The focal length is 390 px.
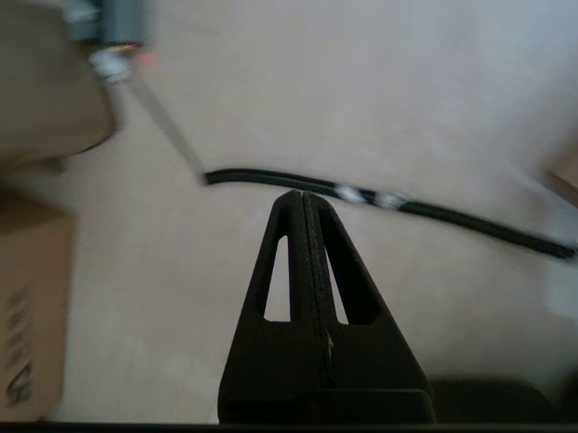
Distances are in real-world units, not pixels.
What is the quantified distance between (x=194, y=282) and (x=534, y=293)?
543mm

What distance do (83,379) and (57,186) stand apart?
50.1 centimetres

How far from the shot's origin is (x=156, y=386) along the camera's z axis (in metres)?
0.870

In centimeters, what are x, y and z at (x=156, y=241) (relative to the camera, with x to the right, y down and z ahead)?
(-25.3, 4.7, 72.7)

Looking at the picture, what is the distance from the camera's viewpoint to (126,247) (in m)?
0.757

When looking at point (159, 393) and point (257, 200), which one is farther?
point (159, 393)

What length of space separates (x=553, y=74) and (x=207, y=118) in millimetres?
456

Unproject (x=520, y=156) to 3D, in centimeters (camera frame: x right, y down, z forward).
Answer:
(28.7, -7.5, 50.2)

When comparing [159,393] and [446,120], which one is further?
[159,393]

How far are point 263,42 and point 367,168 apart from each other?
0.229 meters

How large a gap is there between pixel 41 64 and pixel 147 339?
565 mm

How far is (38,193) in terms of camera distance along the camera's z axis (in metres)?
0.791

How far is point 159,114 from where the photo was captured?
2.091 feet

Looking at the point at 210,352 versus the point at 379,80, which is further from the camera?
the point at 210,352

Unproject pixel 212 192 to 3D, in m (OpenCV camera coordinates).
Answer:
(-0.130, -0.040, 0.651)

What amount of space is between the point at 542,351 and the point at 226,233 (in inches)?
19.72

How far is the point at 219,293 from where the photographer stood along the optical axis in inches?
28.21

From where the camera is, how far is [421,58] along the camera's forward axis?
49.3 centimetres

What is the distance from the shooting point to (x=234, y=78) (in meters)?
0.577

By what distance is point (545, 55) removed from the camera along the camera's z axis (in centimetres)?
45.9

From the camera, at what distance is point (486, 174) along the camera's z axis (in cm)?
52.0
